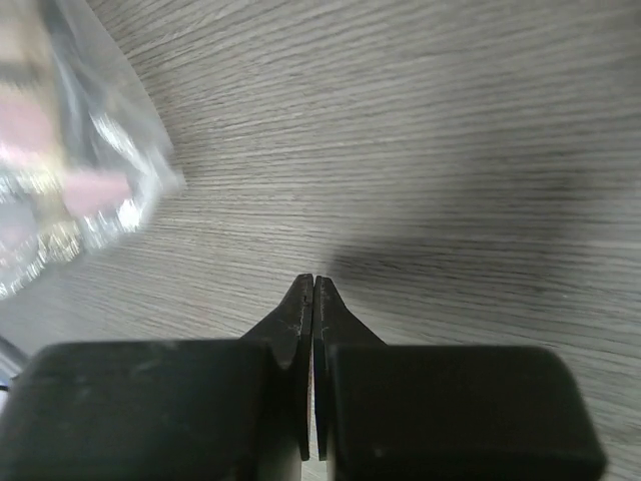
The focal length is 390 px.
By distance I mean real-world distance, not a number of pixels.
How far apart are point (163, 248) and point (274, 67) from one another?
130 millimetres

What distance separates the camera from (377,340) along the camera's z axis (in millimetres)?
87

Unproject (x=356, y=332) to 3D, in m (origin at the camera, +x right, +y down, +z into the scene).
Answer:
(0.008, 0.021, 0.091)

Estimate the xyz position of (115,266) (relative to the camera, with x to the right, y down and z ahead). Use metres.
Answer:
(-0.142, 0.018, 0.269)

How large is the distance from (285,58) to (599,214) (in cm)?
11.0

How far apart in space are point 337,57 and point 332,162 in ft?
0.113

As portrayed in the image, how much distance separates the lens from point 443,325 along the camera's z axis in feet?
0.437

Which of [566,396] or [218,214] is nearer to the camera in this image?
[566,396]

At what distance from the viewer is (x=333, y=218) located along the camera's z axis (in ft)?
0.484

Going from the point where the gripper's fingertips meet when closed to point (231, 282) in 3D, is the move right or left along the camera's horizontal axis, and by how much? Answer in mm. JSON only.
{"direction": "left", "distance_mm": 42}

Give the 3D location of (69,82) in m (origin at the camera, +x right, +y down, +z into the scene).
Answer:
(-0.097, -0.060, 0.149)

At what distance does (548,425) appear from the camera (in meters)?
0.031

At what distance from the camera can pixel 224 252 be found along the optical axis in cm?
19.3

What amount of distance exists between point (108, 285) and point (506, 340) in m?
0.271

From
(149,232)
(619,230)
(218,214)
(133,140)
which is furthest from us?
(149,232)

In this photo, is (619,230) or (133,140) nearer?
(619,230)

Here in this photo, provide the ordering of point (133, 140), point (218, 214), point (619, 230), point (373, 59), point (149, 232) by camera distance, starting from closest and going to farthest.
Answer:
point (619, 230) < point (373, 59) < point (133, 140) < point (218, 214) < point (149, 232)

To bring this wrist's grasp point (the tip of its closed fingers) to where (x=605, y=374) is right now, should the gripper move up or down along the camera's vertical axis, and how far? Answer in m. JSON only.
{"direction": "down", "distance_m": 0.019}

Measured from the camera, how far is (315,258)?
0.159 m

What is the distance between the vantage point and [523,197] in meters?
0.107

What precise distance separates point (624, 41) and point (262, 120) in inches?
4.45

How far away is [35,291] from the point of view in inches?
15.62

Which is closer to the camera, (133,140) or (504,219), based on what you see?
(504,219)

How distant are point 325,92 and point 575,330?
0.348 ft

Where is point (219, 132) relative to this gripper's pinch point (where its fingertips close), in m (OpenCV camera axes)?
(-0.042, -0.065, 0.021)

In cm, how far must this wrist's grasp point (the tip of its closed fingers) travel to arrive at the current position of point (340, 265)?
1.3

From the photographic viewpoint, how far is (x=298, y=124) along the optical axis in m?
0.144
